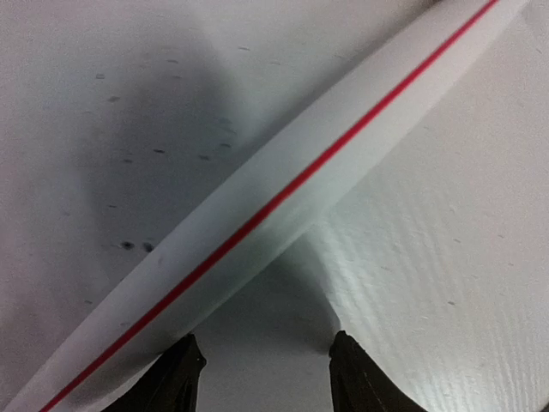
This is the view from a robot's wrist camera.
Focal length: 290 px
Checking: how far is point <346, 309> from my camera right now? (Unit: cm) about 10.0 cm
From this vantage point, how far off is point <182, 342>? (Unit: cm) about 8.4 cm
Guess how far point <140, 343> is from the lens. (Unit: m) about 0.093 m
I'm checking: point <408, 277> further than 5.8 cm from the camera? yes
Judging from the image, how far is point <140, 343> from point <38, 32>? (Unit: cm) about 14.4 cm
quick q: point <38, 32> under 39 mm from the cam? no
